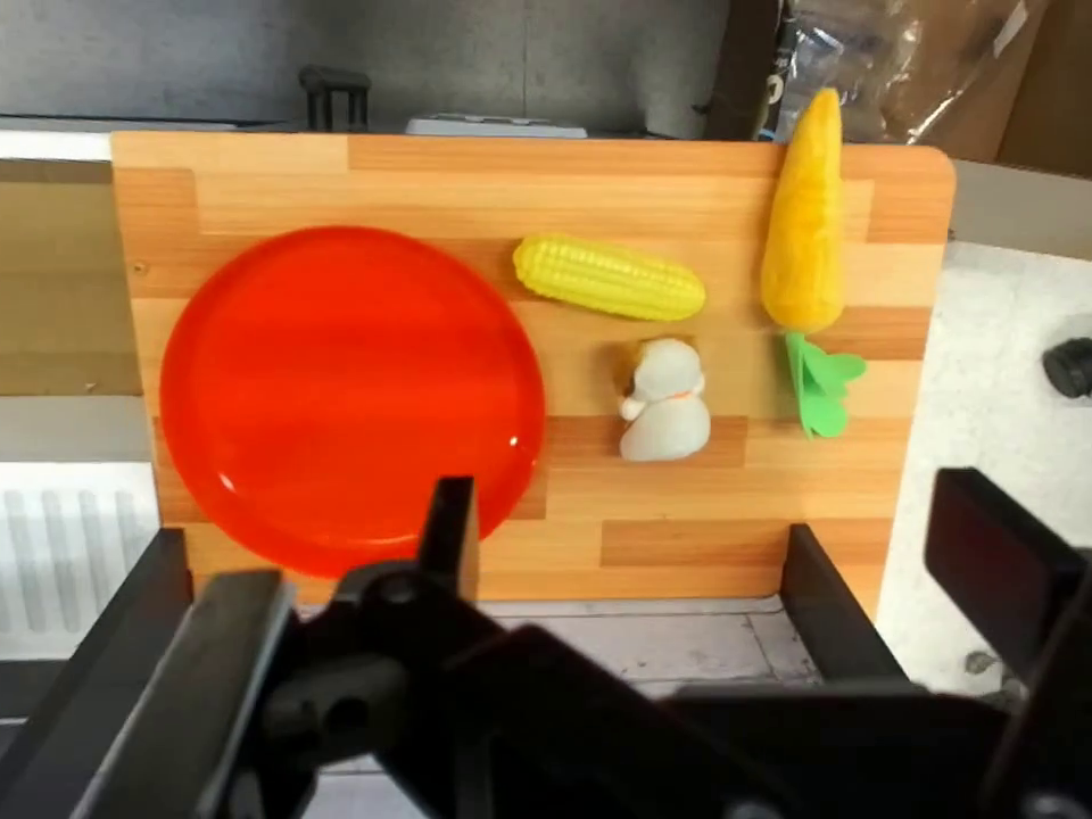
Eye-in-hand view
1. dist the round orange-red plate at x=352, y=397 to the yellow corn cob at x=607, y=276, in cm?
They're about 14.4 centimeters apart.
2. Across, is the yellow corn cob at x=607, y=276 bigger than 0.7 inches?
yes
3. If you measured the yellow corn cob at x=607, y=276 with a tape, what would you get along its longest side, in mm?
My estimate is 92 millimeters.
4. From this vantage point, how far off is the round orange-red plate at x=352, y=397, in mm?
Depth: 420 millimeters.
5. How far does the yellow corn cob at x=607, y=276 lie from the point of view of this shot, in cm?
37.8 centimeters, roughly.
